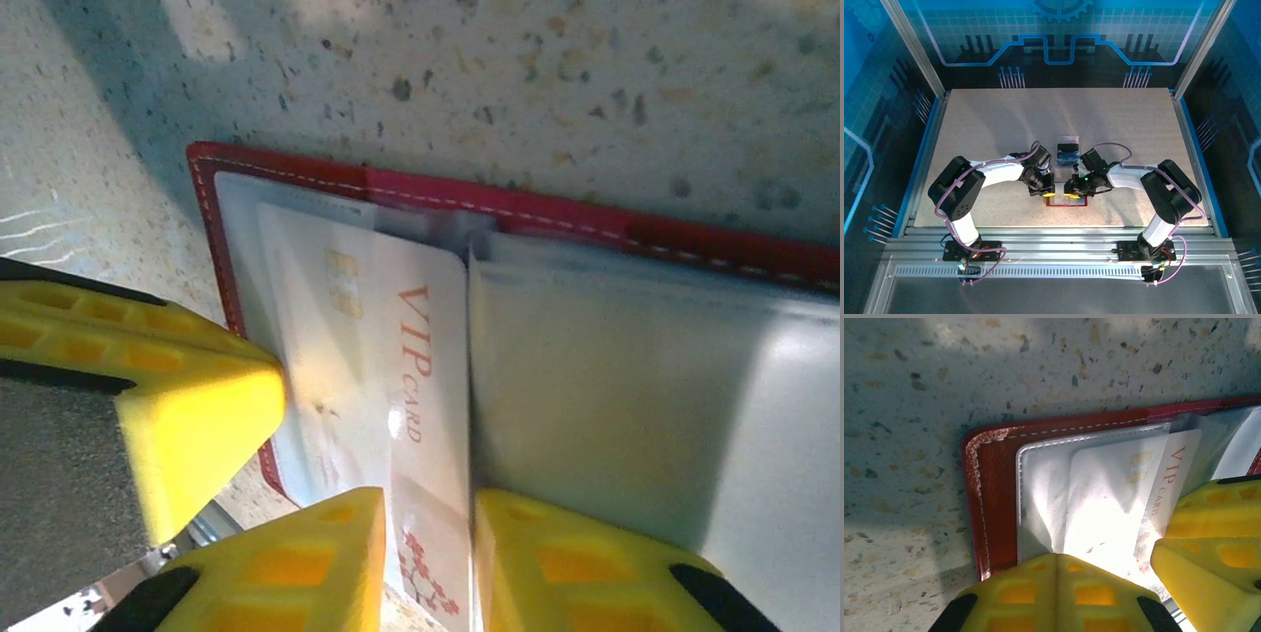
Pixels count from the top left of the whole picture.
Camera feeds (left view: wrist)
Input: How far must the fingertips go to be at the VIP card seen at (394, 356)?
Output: Around 1.1 in.
